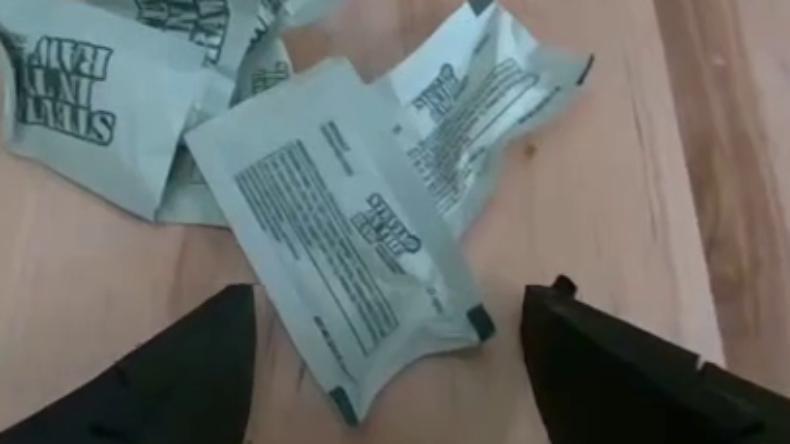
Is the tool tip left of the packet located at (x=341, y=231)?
No.

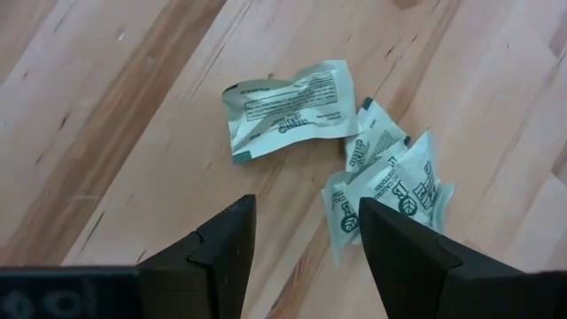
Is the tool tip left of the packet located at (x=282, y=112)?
No.

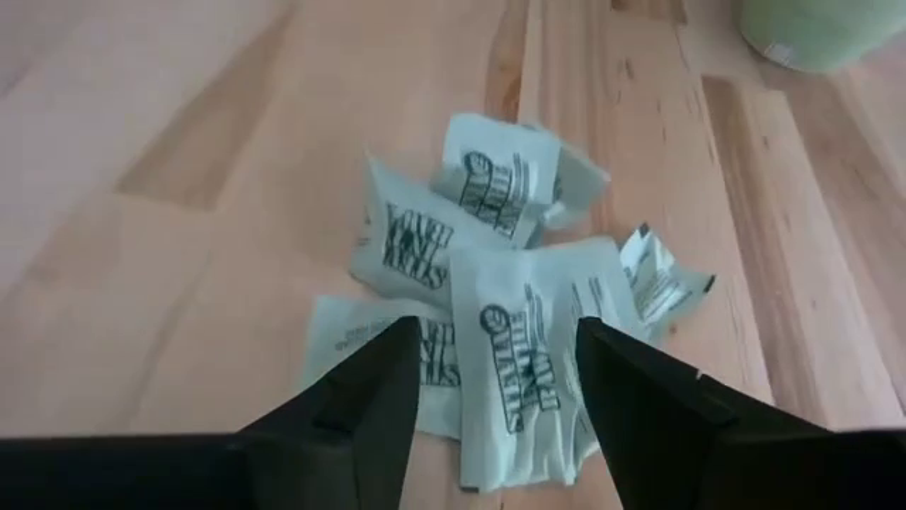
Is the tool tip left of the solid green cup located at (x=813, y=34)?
Yes.

